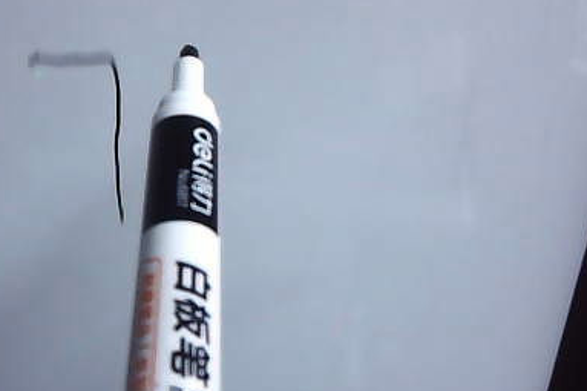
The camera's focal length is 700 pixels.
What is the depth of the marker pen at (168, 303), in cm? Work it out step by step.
Actual span ≈ 1.4 cm
Endpoints: (134, 299), (219, 310)
Apparent span = √((219 − 134)² + (310 − 299)²) = 86 px
Depth = focal length × actual span ÷ apparent span = 700 × 1.4 ÷ 86 = 11.4 cm
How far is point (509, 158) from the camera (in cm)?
39.7
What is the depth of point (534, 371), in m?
0.440
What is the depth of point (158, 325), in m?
0.107
